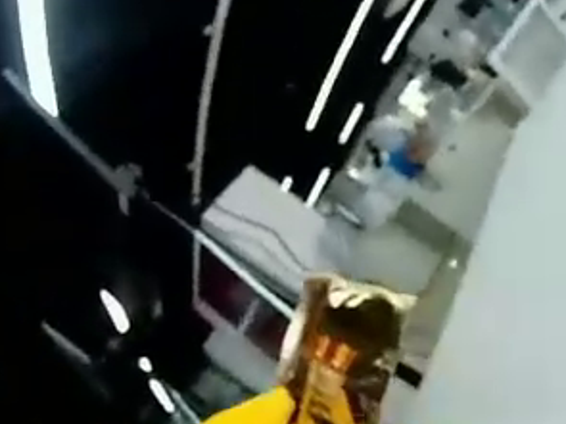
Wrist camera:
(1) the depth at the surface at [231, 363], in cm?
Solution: 397.5
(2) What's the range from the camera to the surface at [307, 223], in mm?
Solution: 4162
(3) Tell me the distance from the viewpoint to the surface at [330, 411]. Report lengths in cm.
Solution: 12.2
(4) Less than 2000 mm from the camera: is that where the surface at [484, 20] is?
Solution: no
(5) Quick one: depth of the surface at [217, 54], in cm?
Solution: 306.5
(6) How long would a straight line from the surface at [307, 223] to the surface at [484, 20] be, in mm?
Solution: 2720
